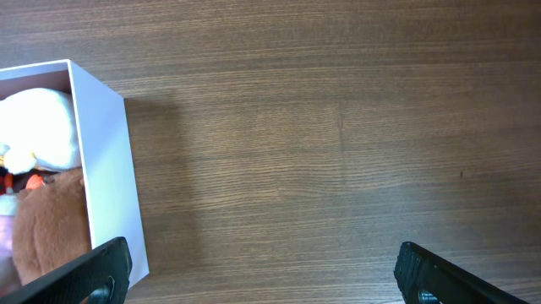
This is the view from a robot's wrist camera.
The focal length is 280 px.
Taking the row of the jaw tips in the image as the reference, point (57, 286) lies below it.
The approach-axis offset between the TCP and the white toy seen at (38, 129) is 5.3in.
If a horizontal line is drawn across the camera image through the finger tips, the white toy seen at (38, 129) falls above it.
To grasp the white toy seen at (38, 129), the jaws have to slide left.
